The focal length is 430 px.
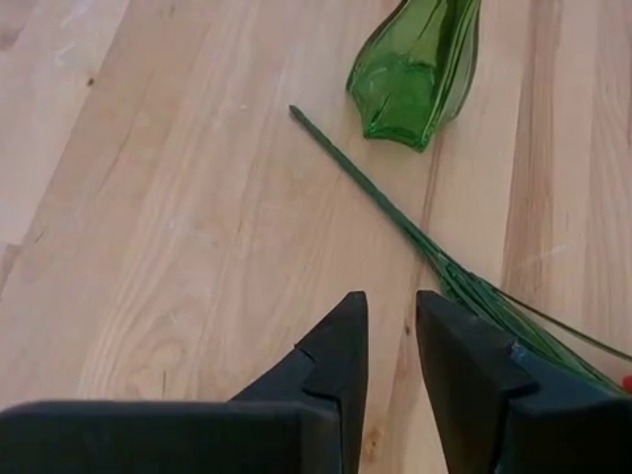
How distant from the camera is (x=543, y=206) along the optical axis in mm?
233

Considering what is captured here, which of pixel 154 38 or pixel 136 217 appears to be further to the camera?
pixel 154 38

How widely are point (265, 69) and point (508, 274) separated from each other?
17.8 centimetres

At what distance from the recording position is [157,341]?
205 mm

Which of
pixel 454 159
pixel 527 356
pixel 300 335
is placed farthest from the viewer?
pixel 454 159

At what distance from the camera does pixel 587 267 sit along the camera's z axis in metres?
0.22

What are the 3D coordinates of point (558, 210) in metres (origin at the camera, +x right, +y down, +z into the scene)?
(0.138, -0.015, 0.232)

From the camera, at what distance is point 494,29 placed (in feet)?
0.86

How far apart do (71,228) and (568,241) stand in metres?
0.26

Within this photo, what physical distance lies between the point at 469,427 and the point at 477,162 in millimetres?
197

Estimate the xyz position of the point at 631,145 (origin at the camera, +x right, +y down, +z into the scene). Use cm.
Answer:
(19.4, -5.6, 24.6)

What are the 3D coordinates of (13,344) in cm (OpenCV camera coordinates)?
(-13.7, 4.9, 20.2)

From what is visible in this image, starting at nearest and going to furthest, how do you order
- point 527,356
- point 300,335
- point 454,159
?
point 527,356 < point 300,335 < point 454,159

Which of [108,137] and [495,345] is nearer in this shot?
[495,345]

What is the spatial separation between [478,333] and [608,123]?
0.808 feet

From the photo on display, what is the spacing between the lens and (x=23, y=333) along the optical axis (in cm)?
20.4

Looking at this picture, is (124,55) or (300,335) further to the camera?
(124,55)

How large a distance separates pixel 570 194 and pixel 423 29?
0.421 ft

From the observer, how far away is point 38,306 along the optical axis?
0.21 meters

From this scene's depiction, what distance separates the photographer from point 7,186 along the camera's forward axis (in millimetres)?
222

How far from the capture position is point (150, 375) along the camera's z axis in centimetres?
20.1

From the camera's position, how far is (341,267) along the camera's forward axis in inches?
8.61

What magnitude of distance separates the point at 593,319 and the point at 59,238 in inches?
10.88
